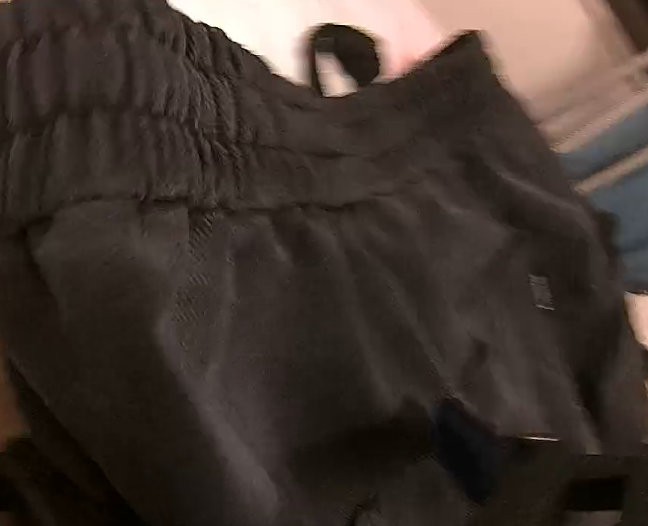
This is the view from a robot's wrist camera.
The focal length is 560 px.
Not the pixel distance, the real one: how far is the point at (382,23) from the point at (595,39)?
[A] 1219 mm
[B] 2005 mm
[A]
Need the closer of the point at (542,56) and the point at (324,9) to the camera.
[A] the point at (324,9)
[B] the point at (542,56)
[A]
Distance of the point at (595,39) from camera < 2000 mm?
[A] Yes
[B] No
[A]
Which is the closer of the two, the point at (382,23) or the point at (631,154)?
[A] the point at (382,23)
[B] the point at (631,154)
[A]
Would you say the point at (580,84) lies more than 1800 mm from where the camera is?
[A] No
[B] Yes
[A]
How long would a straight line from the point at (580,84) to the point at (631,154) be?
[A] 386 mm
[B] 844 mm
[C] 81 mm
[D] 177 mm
[A]
